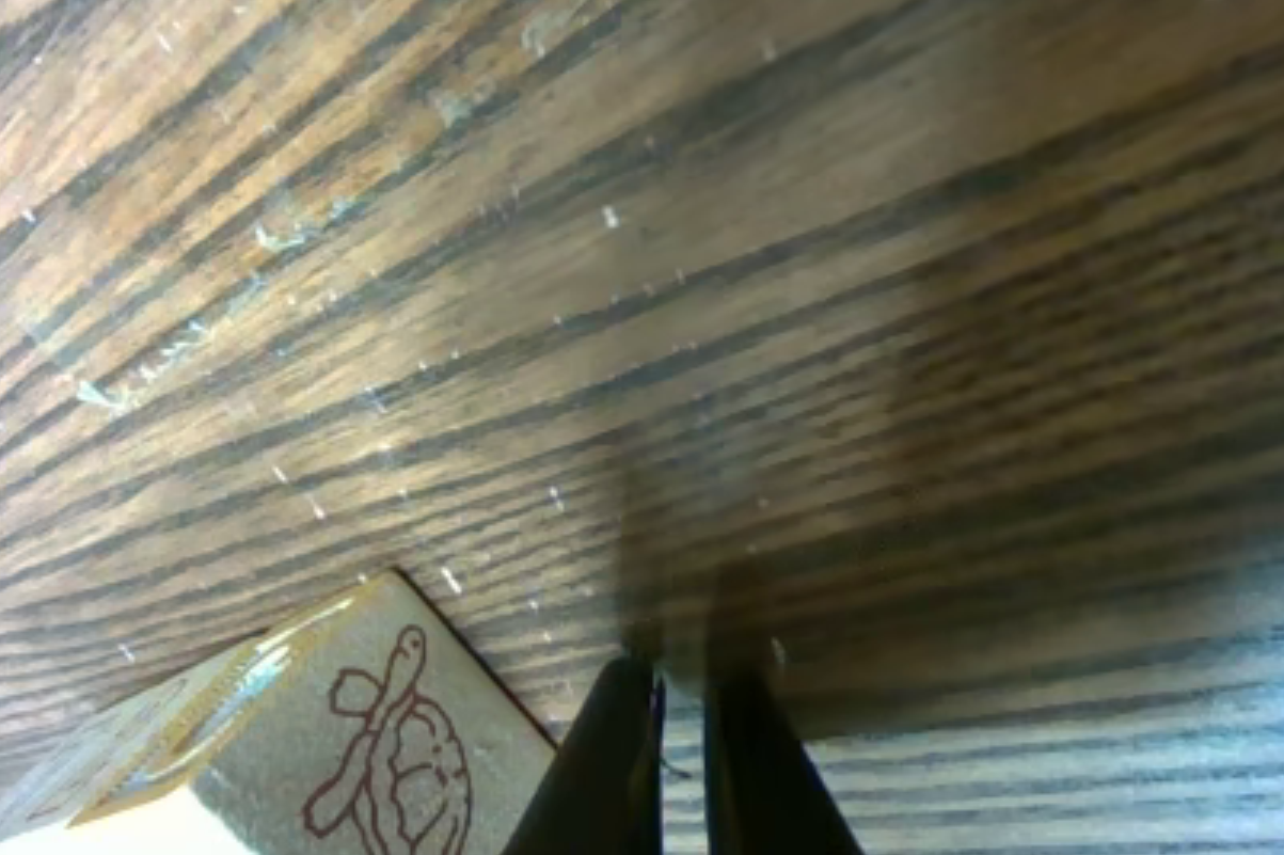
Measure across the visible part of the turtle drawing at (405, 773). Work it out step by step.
Real span ≈ 1.3 cm
Endpoints: (340, 760), (469, 786)
Apparent span = √((469 - 340)² + (786 - 760)²) = 132 px
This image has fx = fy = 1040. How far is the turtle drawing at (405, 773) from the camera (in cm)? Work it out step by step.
Depth = focal length × real span / apparent span = 1040 × 1.3 / 132 = 10.2 cm
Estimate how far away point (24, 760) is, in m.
0.187
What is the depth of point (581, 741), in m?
0.078
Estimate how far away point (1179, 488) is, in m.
0.069
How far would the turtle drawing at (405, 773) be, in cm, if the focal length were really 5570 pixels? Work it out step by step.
Depth = focal length × real span / apparent span = 5570 × 1.3 / 132 = 54.9 cm
